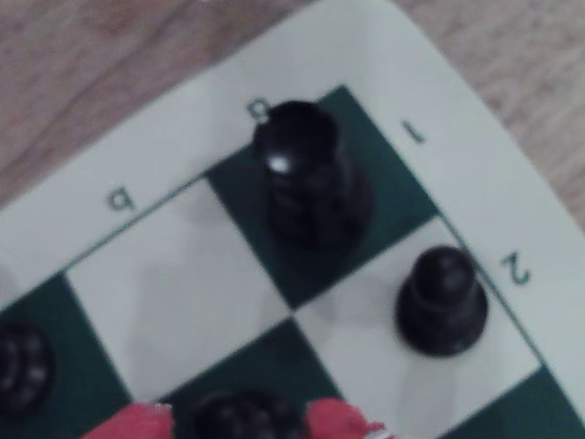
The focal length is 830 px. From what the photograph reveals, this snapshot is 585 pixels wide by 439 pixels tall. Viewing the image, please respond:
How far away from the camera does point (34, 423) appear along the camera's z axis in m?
0.17

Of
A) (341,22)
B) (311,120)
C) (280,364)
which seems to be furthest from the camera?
(341,22)

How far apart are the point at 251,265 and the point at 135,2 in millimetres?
77

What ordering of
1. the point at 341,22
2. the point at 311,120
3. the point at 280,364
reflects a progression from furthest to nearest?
the point at 341,22, the point at 280,364, the point at 311,120

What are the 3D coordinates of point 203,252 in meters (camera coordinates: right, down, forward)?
(-0.019, 0.007, 0.173)

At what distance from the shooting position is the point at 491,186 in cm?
16.7

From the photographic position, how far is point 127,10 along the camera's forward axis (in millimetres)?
199

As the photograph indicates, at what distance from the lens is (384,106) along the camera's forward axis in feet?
0.58

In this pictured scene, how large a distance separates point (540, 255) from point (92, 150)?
10.3 cm

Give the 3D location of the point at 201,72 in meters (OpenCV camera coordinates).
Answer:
(-0.021, -0.034, 0.189)

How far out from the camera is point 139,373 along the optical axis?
167mm

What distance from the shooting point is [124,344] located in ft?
0.56

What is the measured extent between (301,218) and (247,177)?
2.3 centimetres

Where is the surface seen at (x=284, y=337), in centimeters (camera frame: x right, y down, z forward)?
(-0.2, 2.4, 16.5)

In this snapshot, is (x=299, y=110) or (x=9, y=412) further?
(x=9, y=412)

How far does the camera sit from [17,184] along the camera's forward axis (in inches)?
7.40

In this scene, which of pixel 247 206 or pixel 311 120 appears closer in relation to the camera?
pixel 311 120

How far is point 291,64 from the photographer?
0.18 meters

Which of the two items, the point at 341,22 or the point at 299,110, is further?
the point at 341,22

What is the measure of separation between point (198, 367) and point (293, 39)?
77 mm

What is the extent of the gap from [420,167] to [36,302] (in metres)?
0.09

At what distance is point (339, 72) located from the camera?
182 millimetres
